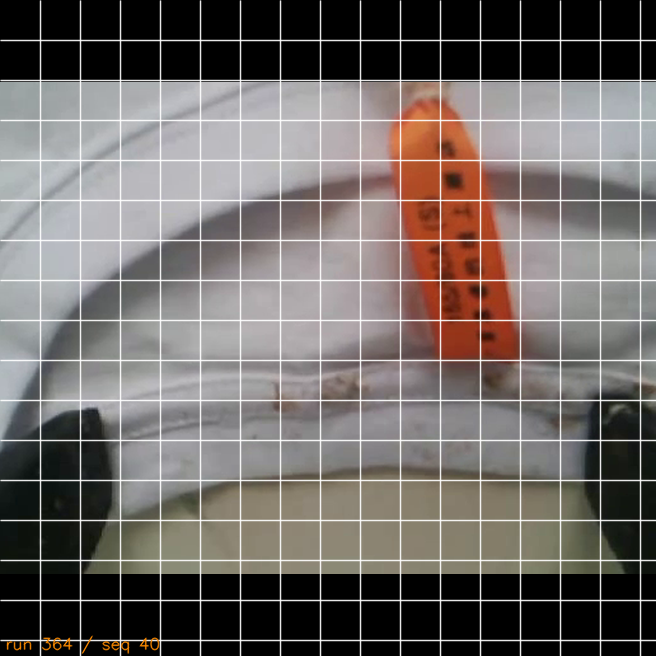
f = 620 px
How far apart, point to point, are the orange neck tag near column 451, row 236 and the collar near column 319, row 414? About 0.042 m.
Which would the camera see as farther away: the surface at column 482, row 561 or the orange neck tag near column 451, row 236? The surface at column 482, row 561.
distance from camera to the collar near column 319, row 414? About 0.115 m.
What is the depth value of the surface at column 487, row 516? About 0.127 m.
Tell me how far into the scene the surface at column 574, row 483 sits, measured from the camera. About 0.126 m.
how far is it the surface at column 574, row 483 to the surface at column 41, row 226 About 0.108 m.
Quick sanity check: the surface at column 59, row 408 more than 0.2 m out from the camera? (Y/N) N.
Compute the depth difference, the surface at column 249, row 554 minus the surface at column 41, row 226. About 0.028 m.
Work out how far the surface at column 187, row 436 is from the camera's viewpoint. About 0.115 m.
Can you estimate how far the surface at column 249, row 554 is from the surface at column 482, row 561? About 0.047 m.
